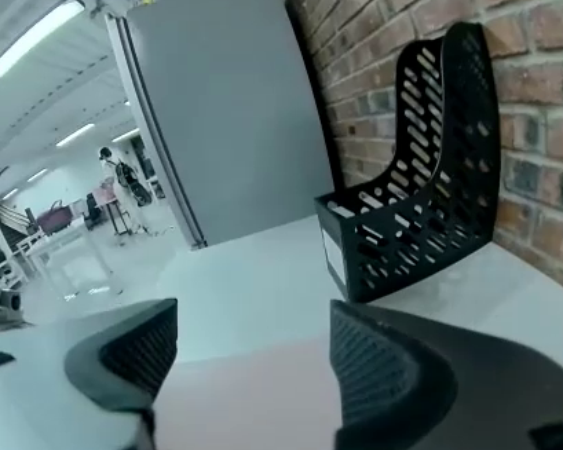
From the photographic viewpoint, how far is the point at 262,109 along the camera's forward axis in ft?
1.826

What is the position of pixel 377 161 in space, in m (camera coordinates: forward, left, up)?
(0.522, -0.260, 0.163)

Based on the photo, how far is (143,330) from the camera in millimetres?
59

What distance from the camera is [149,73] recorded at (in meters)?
0.439

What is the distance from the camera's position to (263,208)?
0.682 meters

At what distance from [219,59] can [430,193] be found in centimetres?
61.5

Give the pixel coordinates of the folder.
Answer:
(241, 431)

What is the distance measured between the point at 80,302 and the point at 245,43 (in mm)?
3114

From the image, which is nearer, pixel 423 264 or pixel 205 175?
pixel 423 264

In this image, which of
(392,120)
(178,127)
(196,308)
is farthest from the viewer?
(178,127)

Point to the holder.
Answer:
[419, 185]

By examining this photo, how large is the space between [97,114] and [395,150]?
5.159m

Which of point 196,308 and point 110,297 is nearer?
point 196,308

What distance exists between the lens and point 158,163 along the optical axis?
545mm

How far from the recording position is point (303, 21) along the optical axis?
0.506 metres

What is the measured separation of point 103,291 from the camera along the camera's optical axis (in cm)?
196.7

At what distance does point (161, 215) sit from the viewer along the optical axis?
12.070 ft

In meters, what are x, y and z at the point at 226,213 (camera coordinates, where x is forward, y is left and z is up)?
(0.663, 0.180, 0.035)

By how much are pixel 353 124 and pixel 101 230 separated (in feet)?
17.903
